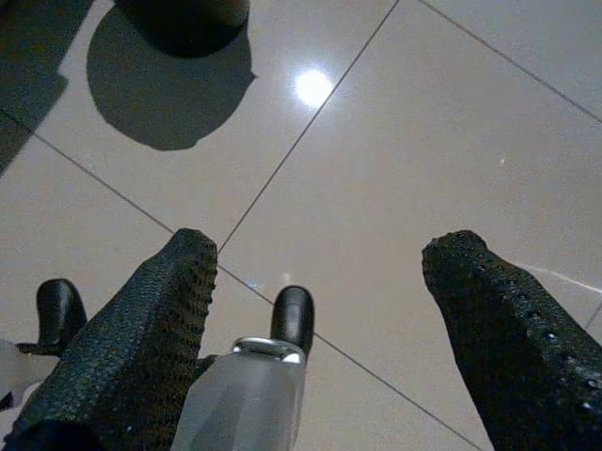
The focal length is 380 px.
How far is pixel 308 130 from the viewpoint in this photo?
66.4cm

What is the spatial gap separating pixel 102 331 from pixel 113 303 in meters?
0.011

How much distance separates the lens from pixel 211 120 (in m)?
0.665

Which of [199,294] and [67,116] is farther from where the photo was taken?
[67,116]

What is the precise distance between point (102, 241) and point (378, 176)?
486mm

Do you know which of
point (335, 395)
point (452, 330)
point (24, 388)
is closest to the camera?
point (452, 330)

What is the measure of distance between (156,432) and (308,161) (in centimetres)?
61.6

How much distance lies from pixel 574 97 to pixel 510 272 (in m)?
0.782

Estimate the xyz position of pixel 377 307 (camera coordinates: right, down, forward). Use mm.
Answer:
(127, 143, 629)

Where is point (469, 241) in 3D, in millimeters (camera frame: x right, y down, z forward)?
(39, 4, 88)

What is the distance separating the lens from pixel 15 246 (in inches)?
25.44

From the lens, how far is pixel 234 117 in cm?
66.6

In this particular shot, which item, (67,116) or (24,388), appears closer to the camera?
(24,388)

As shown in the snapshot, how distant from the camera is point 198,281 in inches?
3.26

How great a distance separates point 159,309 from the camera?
0.067 m

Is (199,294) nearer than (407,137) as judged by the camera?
Yes

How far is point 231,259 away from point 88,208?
10.41 inches

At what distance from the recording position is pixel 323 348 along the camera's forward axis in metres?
0.626

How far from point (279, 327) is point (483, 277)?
0.572 meters

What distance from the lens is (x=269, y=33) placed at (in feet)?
2.224

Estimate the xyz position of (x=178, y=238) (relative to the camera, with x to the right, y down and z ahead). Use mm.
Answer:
(-33, 4, 102)

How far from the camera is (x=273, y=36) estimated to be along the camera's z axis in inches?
26.67

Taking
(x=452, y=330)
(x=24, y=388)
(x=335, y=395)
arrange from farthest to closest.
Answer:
(x=335, y=395), (x=24, y=388), (x=452, y=330)
